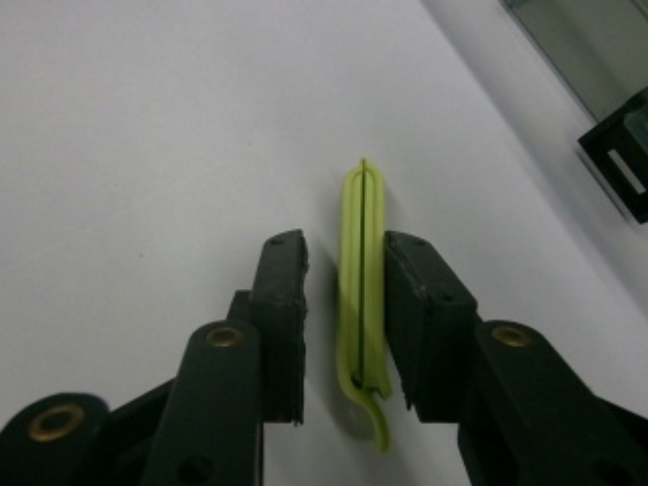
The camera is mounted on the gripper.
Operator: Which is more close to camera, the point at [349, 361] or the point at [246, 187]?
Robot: The point at [349, 361] is the nearer one.
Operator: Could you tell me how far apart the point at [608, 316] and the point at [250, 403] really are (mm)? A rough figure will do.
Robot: Close to 101mm.
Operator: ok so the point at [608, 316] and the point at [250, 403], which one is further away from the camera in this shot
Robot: The point at [608, 316], by depth.
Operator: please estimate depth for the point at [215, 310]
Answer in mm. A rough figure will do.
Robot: 111mm, roughly.
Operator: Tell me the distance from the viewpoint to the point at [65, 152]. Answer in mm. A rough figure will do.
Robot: The point at [65, 152] sits about 121mm away.
